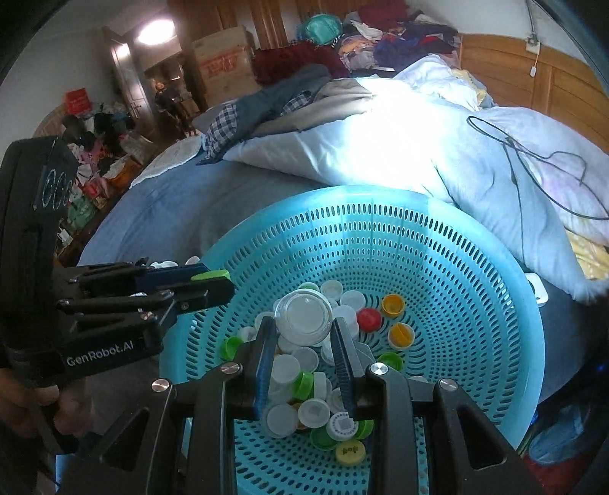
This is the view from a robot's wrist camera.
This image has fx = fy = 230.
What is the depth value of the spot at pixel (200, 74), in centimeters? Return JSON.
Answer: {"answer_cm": 119.4}
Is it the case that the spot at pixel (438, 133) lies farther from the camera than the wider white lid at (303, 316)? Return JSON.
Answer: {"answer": true}
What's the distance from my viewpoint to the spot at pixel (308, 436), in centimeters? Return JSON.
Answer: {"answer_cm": 19.2}
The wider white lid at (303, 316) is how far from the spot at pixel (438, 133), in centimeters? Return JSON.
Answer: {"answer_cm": 50.6}
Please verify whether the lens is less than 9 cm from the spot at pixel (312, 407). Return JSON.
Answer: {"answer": false}
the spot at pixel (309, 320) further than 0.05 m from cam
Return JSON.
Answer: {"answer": true}
